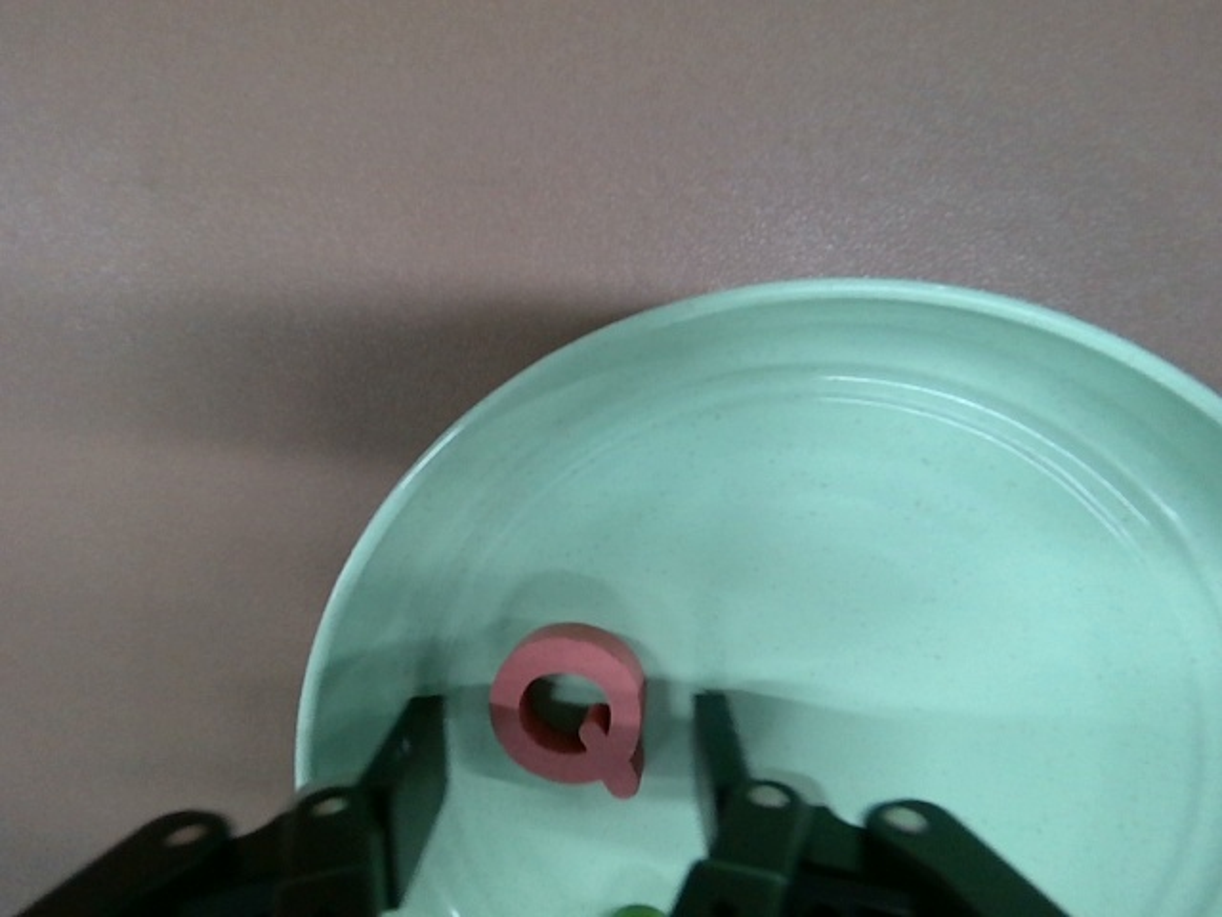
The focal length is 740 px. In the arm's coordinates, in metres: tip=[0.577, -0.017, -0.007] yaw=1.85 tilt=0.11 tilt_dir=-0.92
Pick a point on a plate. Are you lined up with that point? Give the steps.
Plate: pixel (909, 516)
Going straight down, the gripper lands at: (567, 730)
Gap right in the image ≈ 0.069 m
Gap up in the image ≈ 0.051 m
Image right, in the arm's axes = (cos(yaw), sin(yaw)) = (cos(1.85), sin(1.85)) = (-0.276, 0.961)
Image up, in the arm's axes = (-sin(yaw), cos(yaw)) = (-0.961, -0.276)
Move = gap right × image right + gap up × image up = 0.069 × (-0.276, 0.961) + 0.051 × (-0.961, -0.276) = (-0.068, 0.052) m
New position = tip + move = (0.577, -0.017) + (-0.068, 0.052) = (0.509, 0.035) m
Distance to move = √((-0.068)² + 0.052²) = 0.086 m
Lined up (within 0.02 m)? 0.086 ≥ 0.02, so no
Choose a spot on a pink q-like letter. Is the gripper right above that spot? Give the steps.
Pink q-like letter: pixel (604, 753)
Going straight down, the gripper lands at: (567, 730)
Gap right in the image ≈ 0.011 m
Gap up in the image ≈ 0.004 m
Image right, in the arm's axes = (cos(yaw), sin(yaw)) = (cos(1.85), sin(1.85)) = (-0.276, 0.961)
Image up, in the arm's axes = (-sin(yaw), cos(yaw)) = (-0.961, -0.276)
Move = gap right × image right + gap up × image up = 0.011 × (-0.276, 0.961) + 0.004 × (-0.961, -0.276) = (-0.007, 0.009) m
New position = tip + move = (0.577, -0.017) + (-0.007, 0.009) = (0.570, -0.008) m
Distance to move = √((-0.007)² + 0.009²) = 0.011 m
Lined up (within 0.02 m)? 0.011 < 0.02, so yes
